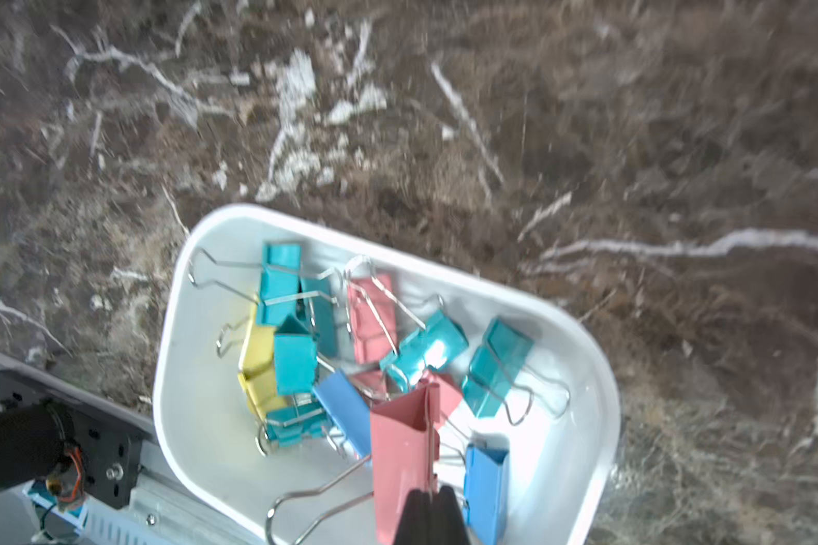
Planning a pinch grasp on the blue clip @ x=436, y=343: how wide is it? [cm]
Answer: approximately 2.7 cm
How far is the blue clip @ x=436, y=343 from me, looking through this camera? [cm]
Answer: approximately 20.6 cm
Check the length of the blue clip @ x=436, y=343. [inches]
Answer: approximately 2.0 in
